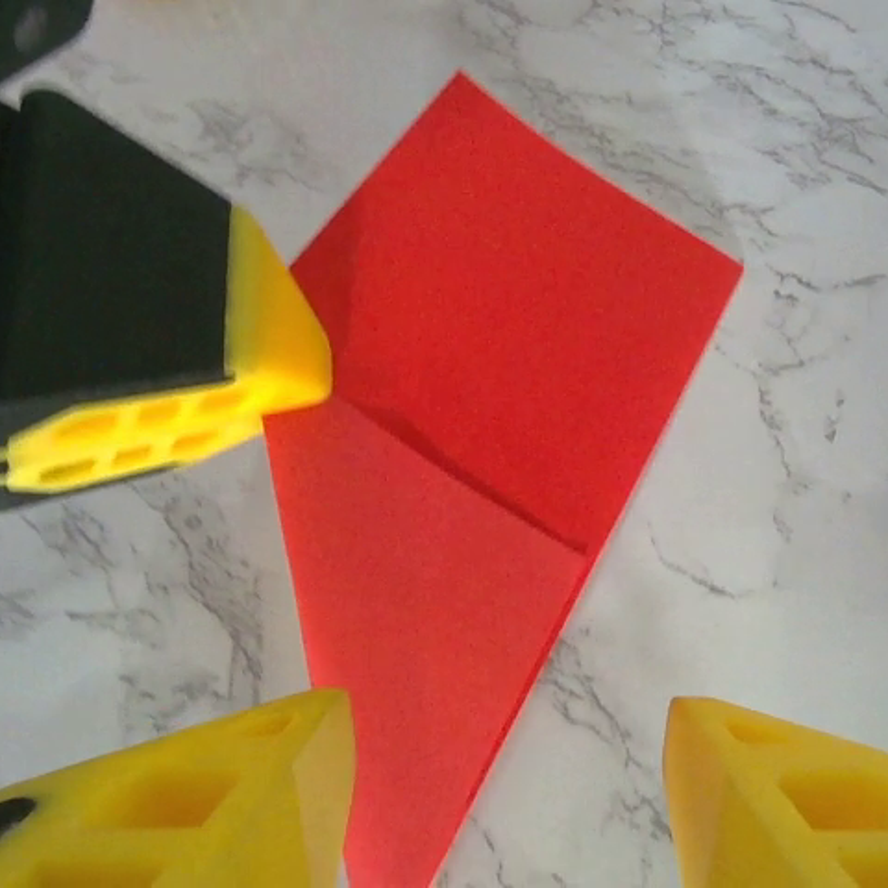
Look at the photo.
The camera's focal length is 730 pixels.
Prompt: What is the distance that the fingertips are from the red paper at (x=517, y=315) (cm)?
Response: Approx. 11.5 centimeters

